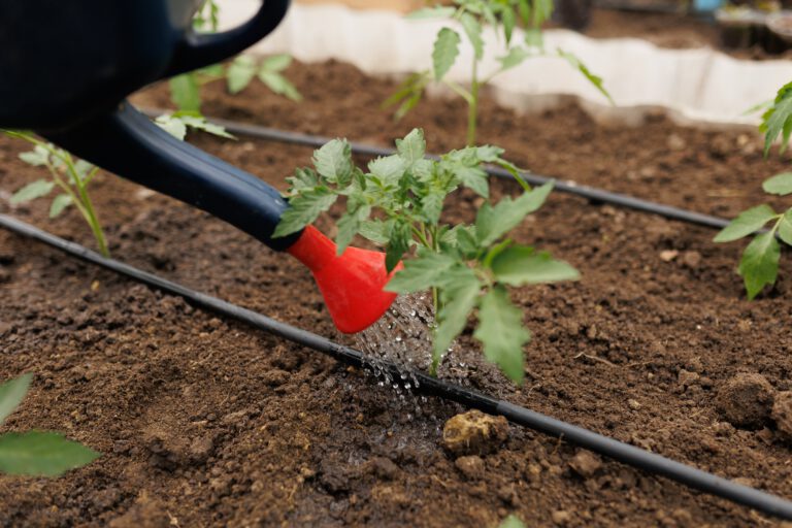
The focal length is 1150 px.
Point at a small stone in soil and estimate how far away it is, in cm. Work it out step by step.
Position in the image: (474, 433)
Edge pixels: (442, 437), (507, 429)
Span in the image = √((507 - 442)² + (437 - 429)²) = 65 px
Real span ≈ 6.2 cm
Distance = focal length · real span / span in the image = 1150 · 6.2 / 65 = 109.7 cm
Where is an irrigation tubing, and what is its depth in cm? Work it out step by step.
Position in the image: (490, 170)
Edge pixels: (143, 112), (725, 220)
Span in the image = √((725 - 143)² + (220 - 112)²) = 592 px
Real span ≈ 76.8 cm
Distance = focal length · real span / span in the image = 1150 · 76.8 / 592 = 149.2 cm
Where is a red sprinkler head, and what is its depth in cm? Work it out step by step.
Position in the image: (347, 279)
Edge pixels: (302, 232), (380, 317)
Span in the image = √((380 - 302)² + (317 - 232)²) = 115 px
Real span ≈ 10.9 cm
Distance = focal length · real span / span in the image = 1150 · 10.9 / 115 = 109.0 cm
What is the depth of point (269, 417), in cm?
113.2
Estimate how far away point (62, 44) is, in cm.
88.4
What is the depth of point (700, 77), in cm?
176.4
